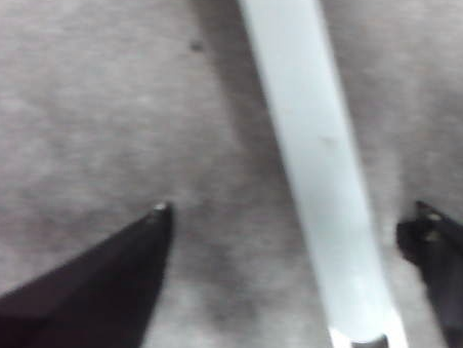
Query: Find how much the handle at [300, 105] is above or below the end effector axis, per the wrist camera. Tell me briefly.
Result: Around 1.3 inches up, I think.
Query: Camera distance of the handle at [300, 105]? Tell me briefly.
Result: 4.9 inches from the camera.
Query: Sideways move to line up with the handle at [300, 105], please. Tell me briefly.
Result: Close to 0.1 inches to the right.
